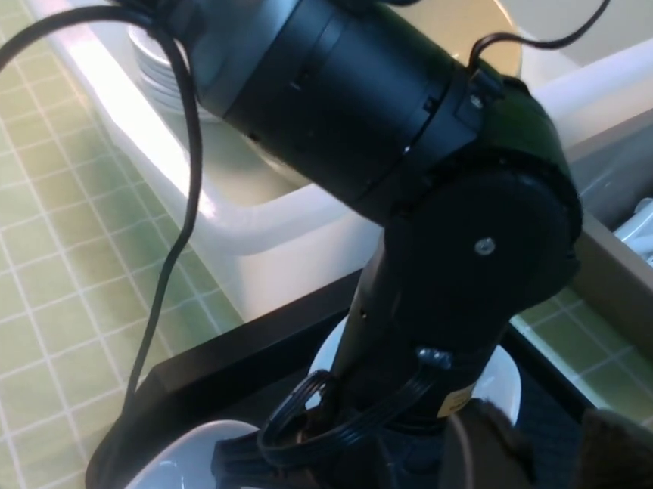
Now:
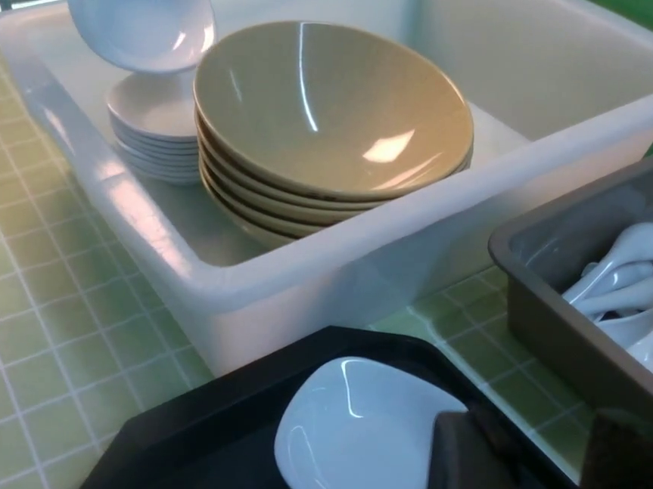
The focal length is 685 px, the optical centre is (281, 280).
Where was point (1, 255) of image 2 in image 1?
[26, 197]
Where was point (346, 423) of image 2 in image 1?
hidden
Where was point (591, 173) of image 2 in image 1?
[650, 100]
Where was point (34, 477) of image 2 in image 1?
[62, 421]
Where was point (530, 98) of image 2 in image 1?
[582, 20]
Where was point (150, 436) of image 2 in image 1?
[177, 381]
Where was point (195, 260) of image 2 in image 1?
[221, 200]
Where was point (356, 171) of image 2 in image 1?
hidden
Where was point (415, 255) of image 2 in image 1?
hidden
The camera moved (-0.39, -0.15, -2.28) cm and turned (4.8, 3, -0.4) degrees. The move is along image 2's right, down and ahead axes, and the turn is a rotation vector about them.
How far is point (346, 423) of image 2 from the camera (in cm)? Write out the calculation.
Same point in image 1: hidden, so can't triangulate
Estimated depth ≈ 48.8 cm
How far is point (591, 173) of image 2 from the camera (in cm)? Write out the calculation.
Same point in image 1: (650, 100)
Lens distortion: small
With the camera's turn undone = (650, 100) rotated by (-4.8, -3, 0.4) degrees = (600, 166)
Disparity in x = 600 - 591 = 9 px, too small to triangulate
Estimated depth ≈ 57.9 cm
